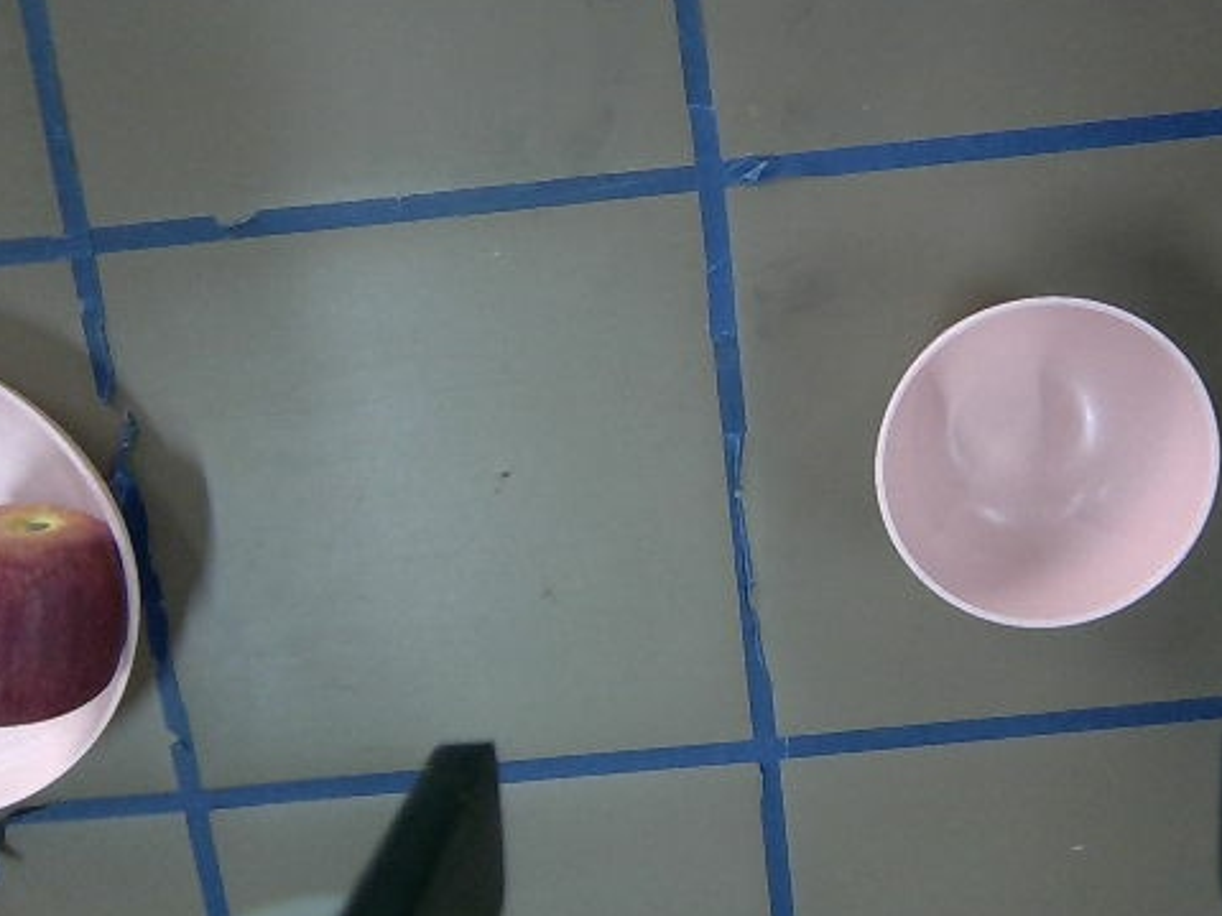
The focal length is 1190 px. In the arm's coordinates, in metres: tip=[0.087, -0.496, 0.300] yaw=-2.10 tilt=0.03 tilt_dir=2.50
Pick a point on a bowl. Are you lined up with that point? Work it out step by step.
Bowl: pixel (1047, 460)
Where the gripper would land: (805, 382)
Offset right in the picture ≈ 0.094 m
Offset up in the picture ≈ -0.032 m
Picture right, in the arm's axes = (cos(yaw), sin(yaw)) = (cos(-2.10), sin(-2.10)) = (-0.505, -0.863)
Picture up, in the arm's axes = (-sin(yaw), cos(yaw)) = (0.863, -0.505)
Move = offset right × picture right + offset up × picture up = 0.094 × (-0.505, -0.863) + (-0.032) × (0.863, -0.505) = (-0.075, -0.065) m
New position = tip + move = (0.087, -0.496) + (-0.075, -0.065) = (0.012, -0.561) m
Length of the move = √((-0.075)² + (-0.065)²) = 0.099 m
Lined up (within 0.02 m)? 0.099 ≥ 0.02, so no
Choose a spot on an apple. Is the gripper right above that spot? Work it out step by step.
Apple: pixel (36, 608)
Where the gripper would land: (805, 382)
Offset right in the picture ≈ -0.270 m
Offset up in the picture ≈ -0.063 m
Picture right, in the arm's axes = (cos(yaw), sin(yaw)) = (cos(-2.10), sin(-2.10)) = (-0.505, -0.863)
Picture up, in the arm's axes = (-sin(yaw), cos(yaw)) = (0.863, -0.505)
Move = offset right × picture right + offset up × picture up = -0.270 × (-0.505, -0.863) + (-0.063) × (0.863, -0.505) = (0.082, 0.265) m
New position = tip + move = (0.087, -0.496) + (0.082, 0.265) = (0.169, -0.231) m
Length of the move = √(0.082² + 0.265²) = 0.277 m
Lined up (within 0.02 m)? 0.277 ≥ 0.02, so no
